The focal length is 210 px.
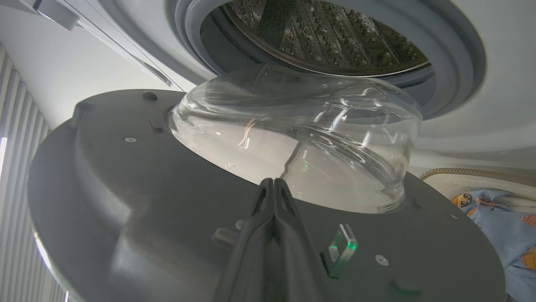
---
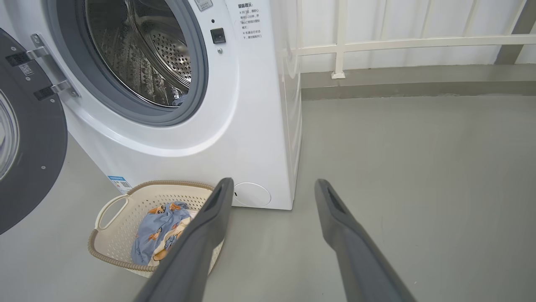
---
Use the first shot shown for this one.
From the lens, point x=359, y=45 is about 37.5 cm away.
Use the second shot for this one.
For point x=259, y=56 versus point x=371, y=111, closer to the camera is point x=259, y=56.
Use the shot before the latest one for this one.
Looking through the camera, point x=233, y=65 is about 30.5 cm away.
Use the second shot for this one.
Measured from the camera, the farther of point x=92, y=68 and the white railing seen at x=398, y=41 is the white railing seen at x=398, y=41.
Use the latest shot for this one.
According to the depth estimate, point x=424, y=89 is 97.3 cm from the camera.
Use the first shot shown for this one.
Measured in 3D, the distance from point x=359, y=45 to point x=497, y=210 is 38.7 cm.
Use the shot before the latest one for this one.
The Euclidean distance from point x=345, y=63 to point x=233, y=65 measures 21.1 cm.
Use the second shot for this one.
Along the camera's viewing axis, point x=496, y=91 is 89.0 cm out.
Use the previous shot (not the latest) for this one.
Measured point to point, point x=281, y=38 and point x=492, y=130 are 32.4 cm apart.
